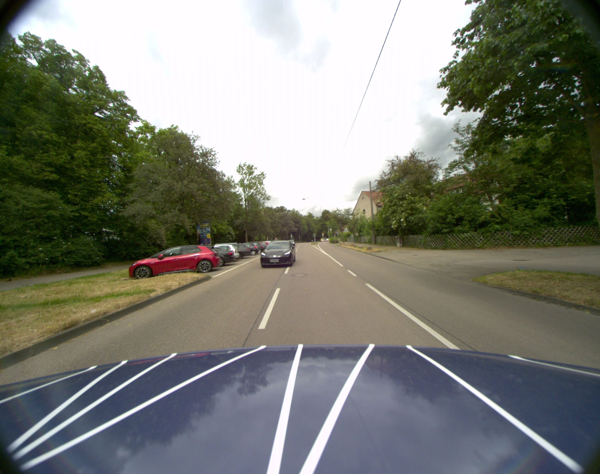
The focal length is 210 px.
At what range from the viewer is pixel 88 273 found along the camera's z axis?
14003 millimetres

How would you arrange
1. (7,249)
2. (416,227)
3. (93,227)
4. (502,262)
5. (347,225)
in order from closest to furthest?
(502,262) → (7,249) → (93,227) → (416,227) → (347,225)

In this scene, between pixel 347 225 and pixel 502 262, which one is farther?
pixel 347 225

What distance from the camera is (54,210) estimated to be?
42.2ft

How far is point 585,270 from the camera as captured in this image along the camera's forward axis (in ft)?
23.2

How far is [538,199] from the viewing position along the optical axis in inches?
542

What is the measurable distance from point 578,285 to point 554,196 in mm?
12573

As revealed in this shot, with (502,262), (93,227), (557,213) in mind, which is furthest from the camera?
(93,227)

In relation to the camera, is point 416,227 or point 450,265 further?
point 416,227

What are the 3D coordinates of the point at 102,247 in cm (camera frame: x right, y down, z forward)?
(-1530, 63, 1621)

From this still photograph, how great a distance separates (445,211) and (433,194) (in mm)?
4562

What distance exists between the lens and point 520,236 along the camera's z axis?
530 inches

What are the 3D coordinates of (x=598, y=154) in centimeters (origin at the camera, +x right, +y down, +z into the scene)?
(621, -177, 440)

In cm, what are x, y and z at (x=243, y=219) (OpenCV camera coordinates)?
(-1217, -418, 4480)

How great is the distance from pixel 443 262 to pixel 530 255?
4.55 metres

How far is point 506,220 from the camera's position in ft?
46.0

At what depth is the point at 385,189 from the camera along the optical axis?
21.7 meters

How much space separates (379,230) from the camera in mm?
29747

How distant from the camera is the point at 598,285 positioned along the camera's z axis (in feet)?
16.7

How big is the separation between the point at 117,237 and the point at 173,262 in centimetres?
1733

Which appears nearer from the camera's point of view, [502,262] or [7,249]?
[502,262]

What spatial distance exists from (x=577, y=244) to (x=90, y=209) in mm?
31930

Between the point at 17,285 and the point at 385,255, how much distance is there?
70.4 feet
